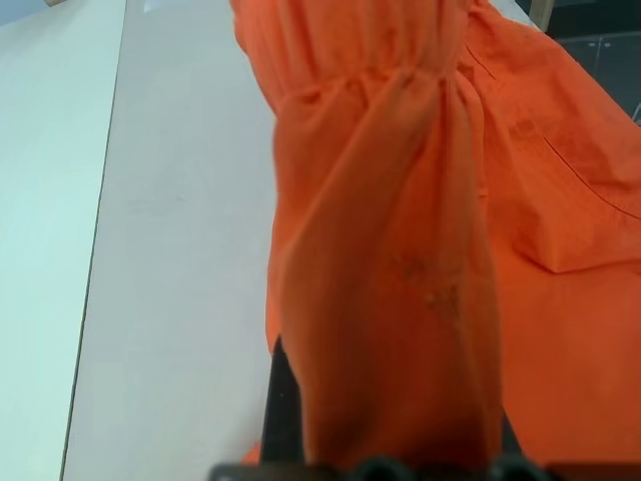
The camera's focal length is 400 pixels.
**Question:** So is the gathered waistband at <353, 58> further from the camera than 6 cm, would you say? True or false?
**Answer:** True

**Question:** Give me the range from the camera to point <559, 222>. In cm, please. No need to be exact. Leave out the unit.
**Answer:** 18

**Question:** How far is it from the gathered waistband at <353, 58> over to point <49, 215>? In cm, please. No need to be exact. Leave out the unit.
**Answer:** 38

**Question:** camera to point <49, 215> distance pls
In cm, please. No need to be exact. Leave out the unit.
**Answer:** 36

**Question:** From where the camera stands, is point <388, 46> or point <63, 80> closer?
**Answer:** point <388, 46>

